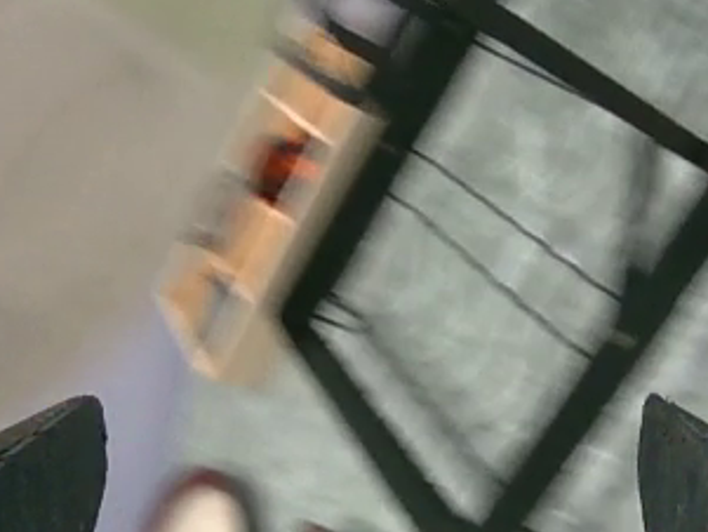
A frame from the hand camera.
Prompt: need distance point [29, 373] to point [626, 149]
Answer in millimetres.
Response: 415mm.

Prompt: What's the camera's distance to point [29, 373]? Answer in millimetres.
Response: 241mm.

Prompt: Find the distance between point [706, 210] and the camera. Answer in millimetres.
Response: 442mm.

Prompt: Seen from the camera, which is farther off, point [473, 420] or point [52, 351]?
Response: Point [473, 420].

